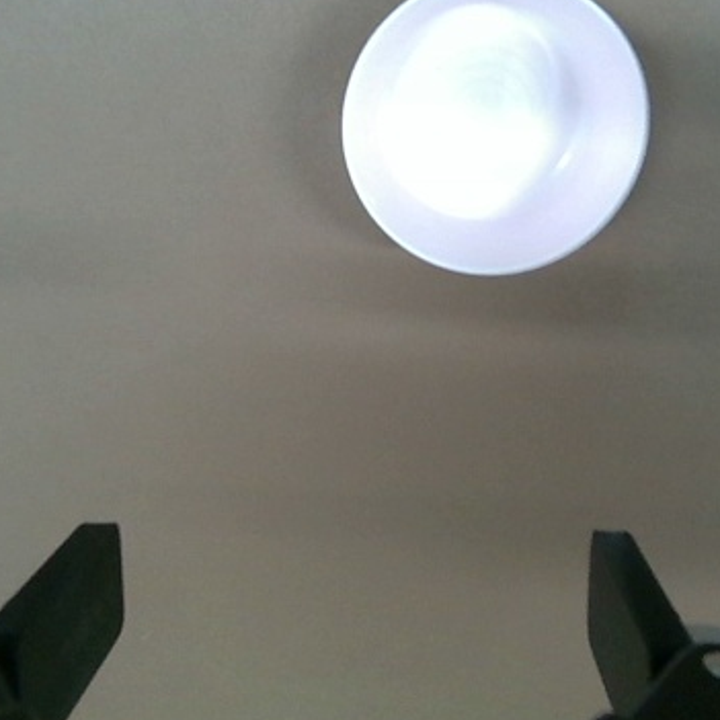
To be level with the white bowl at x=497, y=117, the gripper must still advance 7.6 inches.
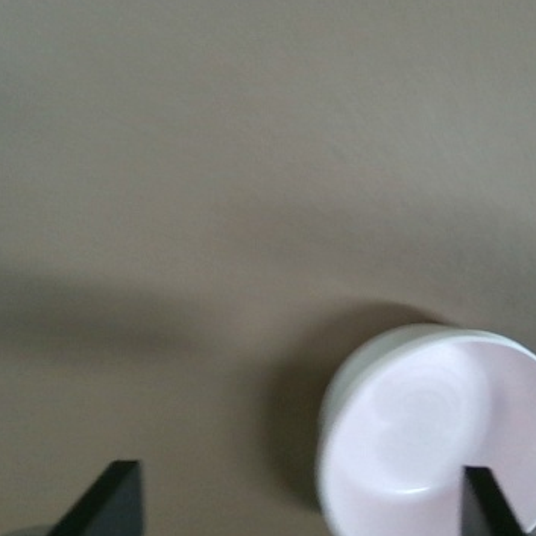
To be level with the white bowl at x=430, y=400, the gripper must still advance 4.6 inches.
